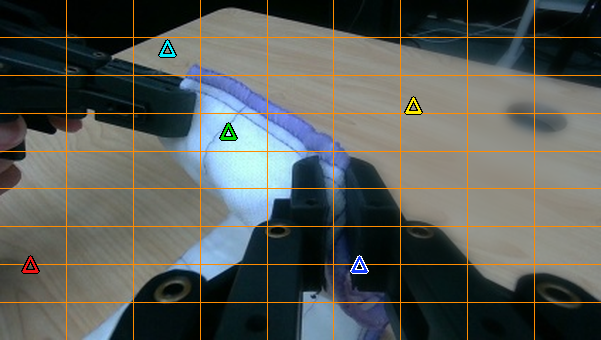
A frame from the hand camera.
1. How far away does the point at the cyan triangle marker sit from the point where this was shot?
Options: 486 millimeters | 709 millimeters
486 millimeters
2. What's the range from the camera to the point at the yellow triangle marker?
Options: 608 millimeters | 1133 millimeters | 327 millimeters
327 millimeters
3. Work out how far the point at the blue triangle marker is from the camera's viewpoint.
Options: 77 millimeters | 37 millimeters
77 millimeters
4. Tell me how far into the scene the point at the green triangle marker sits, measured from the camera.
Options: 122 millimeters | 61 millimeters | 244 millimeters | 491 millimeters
122 millimeters
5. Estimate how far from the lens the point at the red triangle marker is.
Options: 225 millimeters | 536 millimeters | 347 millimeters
225 millimeters
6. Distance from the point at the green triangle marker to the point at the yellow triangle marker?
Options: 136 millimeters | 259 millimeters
259 millimeters
